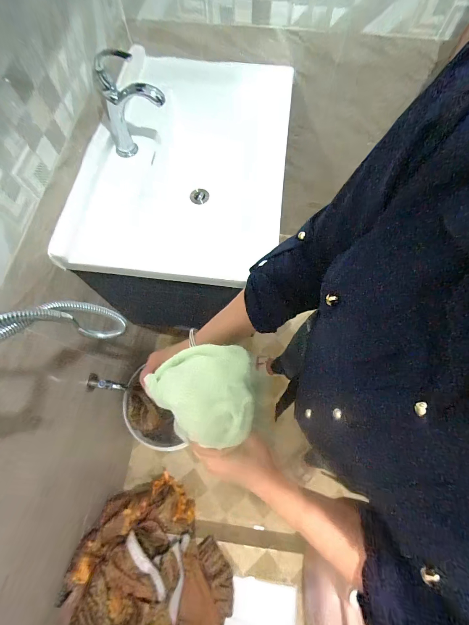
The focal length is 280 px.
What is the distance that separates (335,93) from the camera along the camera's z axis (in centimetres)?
100.8

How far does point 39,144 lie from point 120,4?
1.832ft

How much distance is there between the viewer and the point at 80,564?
77.3 centimetres

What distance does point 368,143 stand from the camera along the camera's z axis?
1.29m

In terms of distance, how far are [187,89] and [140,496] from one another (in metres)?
1.34

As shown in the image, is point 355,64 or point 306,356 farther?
point 355,64

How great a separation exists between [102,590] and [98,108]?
119.6cm

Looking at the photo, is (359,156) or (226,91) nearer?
(226,91)

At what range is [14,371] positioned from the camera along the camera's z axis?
1.738 ft

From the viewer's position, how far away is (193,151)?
1080mm

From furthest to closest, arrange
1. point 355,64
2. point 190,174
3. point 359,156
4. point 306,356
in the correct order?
1. point 359,156
2. point 190,174
3. point 355,64
4. point 306,356

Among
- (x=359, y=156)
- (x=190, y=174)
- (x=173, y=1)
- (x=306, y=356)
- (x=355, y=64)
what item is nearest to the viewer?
(x=306, y=356)

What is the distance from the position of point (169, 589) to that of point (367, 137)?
1.81 metres

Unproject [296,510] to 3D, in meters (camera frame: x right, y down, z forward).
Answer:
(0.074, 0.236, 0.330)

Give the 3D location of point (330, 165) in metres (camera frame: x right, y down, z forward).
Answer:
(0.466, -0.710, 1.342)

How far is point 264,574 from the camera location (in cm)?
89.8

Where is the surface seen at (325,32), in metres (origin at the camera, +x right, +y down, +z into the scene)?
(0.238, -0.729, 0.724)

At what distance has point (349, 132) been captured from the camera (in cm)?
121.1

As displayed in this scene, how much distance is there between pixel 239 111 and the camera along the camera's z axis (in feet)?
3.16

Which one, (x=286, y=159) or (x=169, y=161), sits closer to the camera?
(x=169, y=161)

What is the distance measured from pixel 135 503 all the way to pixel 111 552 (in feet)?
0.52

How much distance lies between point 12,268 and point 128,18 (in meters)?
0.78

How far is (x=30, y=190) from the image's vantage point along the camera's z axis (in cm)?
52.0
